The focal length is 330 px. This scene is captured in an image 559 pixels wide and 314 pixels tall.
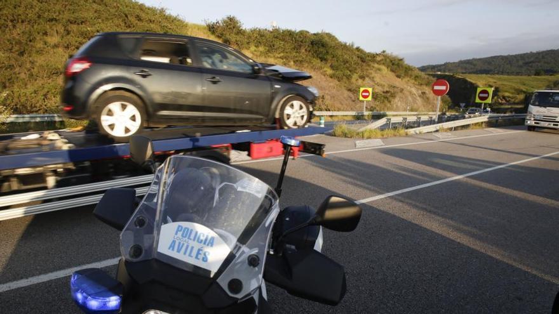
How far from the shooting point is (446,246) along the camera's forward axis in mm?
4133

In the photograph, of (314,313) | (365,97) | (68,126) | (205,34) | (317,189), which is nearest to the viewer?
(314,313)

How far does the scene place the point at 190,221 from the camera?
156cm

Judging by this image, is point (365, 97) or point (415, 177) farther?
point (365, 97)

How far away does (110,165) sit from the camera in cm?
457

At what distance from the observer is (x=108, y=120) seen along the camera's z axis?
4.75m

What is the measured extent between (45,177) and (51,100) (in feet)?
35.7

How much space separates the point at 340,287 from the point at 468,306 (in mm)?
2166

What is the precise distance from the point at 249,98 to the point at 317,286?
15.4ft

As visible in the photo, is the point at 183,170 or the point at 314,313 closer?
the point at 183,170

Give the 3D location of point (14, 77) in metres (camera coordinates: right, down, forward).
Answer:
(-10.64, -3.21, 13.23)

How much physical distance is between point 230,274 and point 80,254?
3.01 metres

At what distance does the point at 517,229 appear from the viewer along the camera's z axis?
475 centimetres

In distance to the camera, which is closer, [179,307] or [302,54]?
[179,307]

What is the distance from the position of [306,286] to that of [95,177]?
154 inches

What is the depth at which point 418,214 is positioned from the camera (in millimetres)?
5160

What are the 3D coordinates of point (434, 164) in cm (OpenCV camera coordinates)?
(412, 20, 878)

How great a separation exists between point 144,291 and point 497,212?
5777 mm

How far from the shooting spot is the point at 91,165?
4.40 meters

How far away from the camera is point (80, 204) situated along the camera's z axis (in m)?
4.09

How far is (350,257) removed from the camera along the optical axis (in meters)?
3.74

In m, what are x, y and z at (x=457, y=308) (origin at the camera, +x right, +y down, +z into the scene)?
(1.60, 1.36, 2.96)

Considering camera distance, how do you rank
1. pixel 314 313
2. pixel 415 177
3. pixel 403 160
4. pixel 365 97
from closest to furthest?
pixel 314 313
pixel 415 177
pixel 403 160
pixel 365 97
